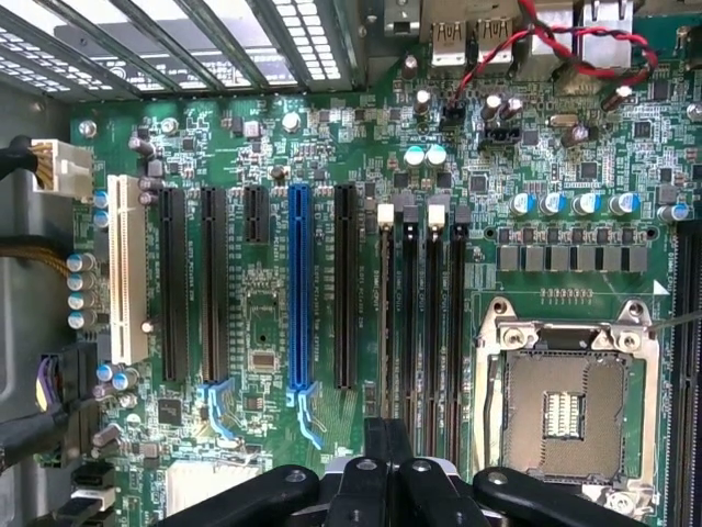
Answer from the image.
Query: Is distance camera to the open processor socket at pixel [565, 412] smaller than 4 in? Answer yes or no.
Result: no
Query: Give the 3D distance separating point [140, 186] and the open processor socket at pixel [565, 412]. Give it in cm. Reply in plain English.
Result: The Euclidean distance from point [140, 186] to the open processor socket at pixel [565, 412] measures 21.5 cm.
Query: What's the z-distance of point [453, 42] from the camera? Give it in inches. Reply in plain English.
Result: Seen from the camera, point [453, 42] lies at a depth of 6.8 in.
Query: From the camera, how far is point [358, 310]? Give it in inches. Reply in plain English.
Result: The camera is separated from point [358, 310] by 7.8 in.
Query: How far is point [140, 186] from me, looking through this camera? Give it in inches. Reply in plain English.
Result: Relative to the camera, point [140, 186] sits at a depth of 7.7 in.
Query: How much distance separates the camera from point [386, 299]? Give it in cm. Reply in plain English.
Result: In camera coordinates, point [386, 299] has a depth of 19.0 cm.
